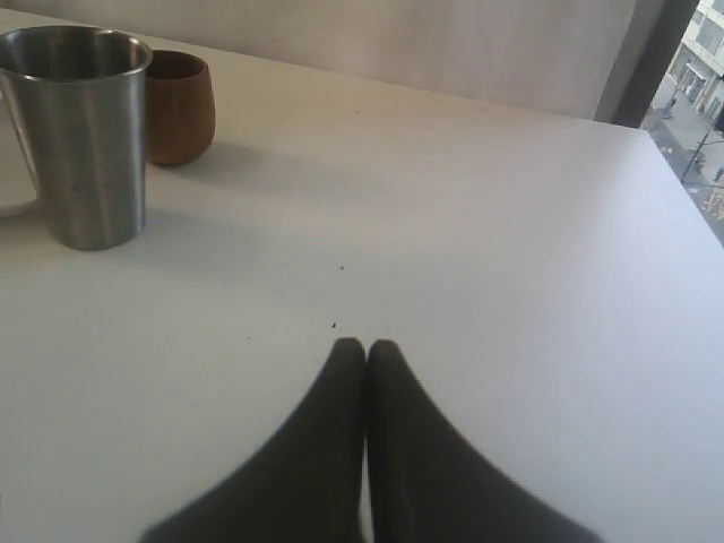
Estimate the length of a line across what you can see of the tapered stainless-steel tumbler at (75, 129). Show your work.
Real size ≈ 14.4 cm
Opposite edges: (75, 26), (75, 247)
Apparent size = 247 - 26 = 221 px
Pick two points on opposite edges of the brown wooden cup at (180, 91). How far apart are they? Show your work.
Real size ≈ 9.5 cm
Opposite edges: (180, 52), (180, 164)
Apparent size = 164 - 52 = 112 px
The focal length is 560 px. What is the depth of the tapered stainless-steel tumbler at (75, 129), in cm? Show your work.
Depth = focal length · real size / apparent size = 560 · 14.4 / 221 = 36.5 cm
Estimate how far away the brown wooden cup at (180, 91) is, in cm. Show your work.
Depth = focal length · real size / apparent size = 560 · 9.5 / 112 = 47.5 cm
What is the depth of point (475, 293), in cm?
40.5
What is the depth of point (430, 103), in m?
0.70
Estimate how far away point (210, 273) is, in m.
0.38
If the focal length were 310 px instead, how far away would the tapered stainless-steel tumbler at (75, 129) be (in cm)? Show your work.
Depth = focal length · real size / apparent size = 310 · 14.4 / 221 = 20.2 cm
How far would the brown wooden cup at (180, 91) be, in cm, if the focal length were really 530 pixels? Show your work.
Depth = focal length · real size / apparent size = 530 · 9.5 / 112 = 45.0 cm
